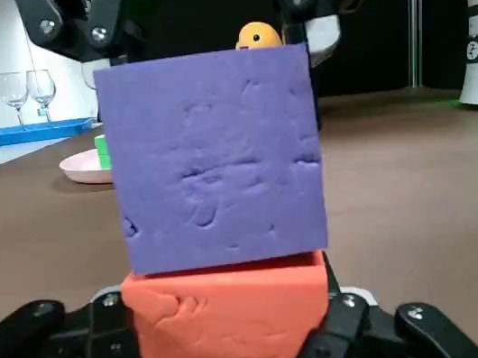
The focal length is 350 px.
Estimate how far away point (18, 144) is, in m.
0.927
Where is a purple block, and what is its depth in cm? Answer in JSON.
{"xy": [211, 163], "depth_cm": 9.0}
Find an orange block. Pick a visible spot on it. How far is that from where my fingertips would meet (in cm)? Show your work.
Where the fingertips would meet: at (243, 263), depth ≈ 15.6 cm
Orange block: at (225, 312), depth ≈ 9.7 cm
Forward = object depth − fingertip depth = 9.7 − 15.6 = -5.9 cm
Right of the fingertips ≈ -0.2 cm
Down from the fingertips ≈ -0.5 cm
Straight-line distance = √(forward² + right² + down²) = √((-5.9)² + (-0.2)² + (-0.5)²) = 5.9 cm
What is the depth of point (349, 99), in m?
1.169
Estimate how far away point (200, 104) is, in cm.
8.9
